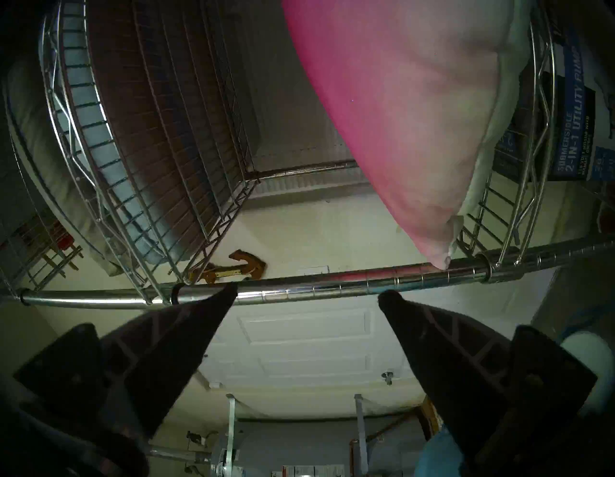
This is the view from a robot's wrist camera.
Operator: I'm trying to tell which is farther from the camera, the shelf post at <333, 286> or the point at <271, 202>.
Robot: Farther: the point at <271, 202>
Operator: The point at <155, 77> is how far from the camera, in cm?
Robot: Maybe 27 centimetres.
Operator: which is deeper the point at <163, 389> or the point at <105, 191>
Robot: the point at <105, 191>
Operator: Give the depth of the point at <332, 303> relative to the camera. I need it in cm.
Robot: Depth: 100 centimetres.
